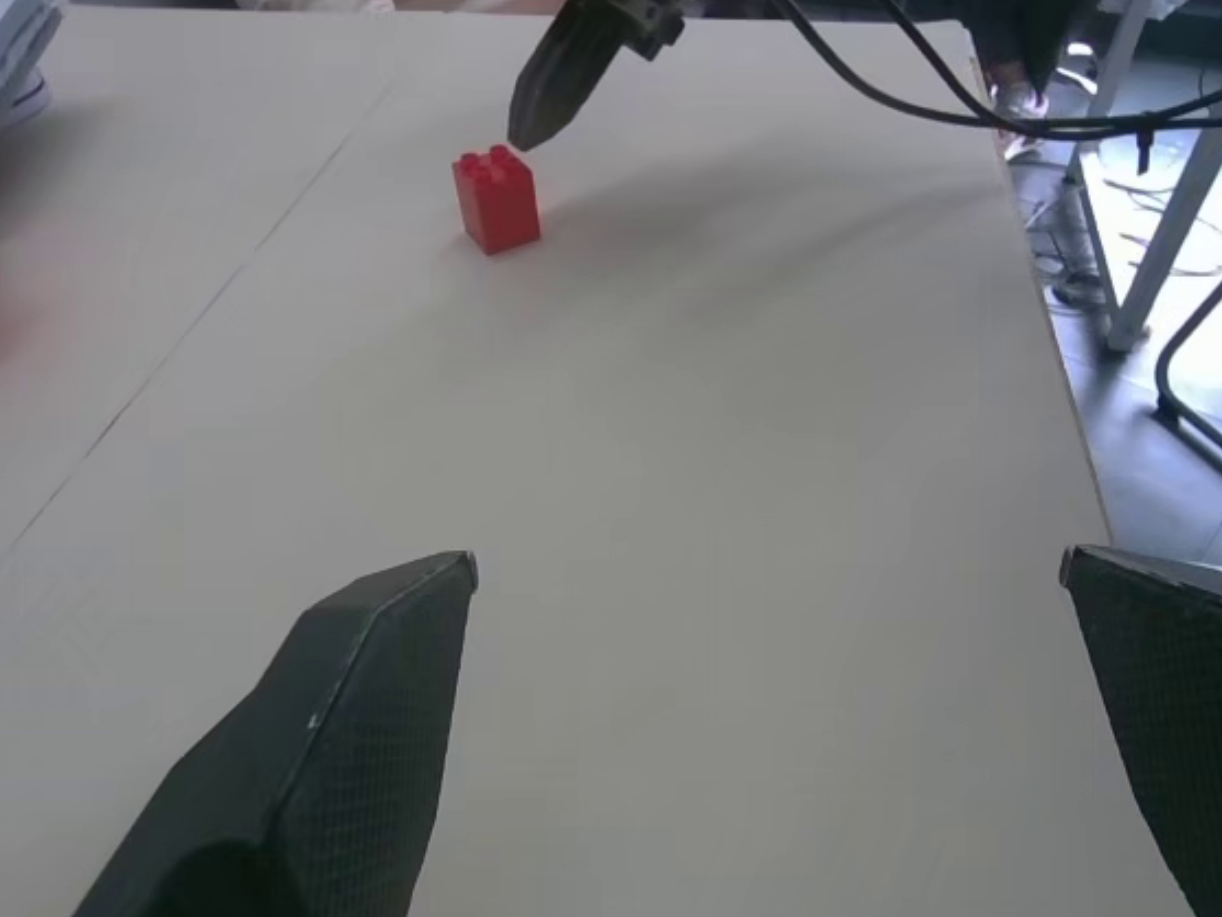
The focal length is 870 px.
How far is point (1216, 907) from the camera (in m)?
0.074
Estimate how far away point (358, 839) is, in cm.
6.7
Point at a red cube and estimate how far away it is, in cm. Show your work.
Pixel: (492, 180)
Endpoints: (487, 152), (509, 248)
Apparent size = sqrt((509 - 487)**2 + (248 - 152)**2) = 98 px
Actual size ~ 4.7 cm
Depth = focal length * actual size / apparent size = 870 * 4.7 / 98 = 41.7 cm
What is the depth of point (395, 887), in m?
0.074
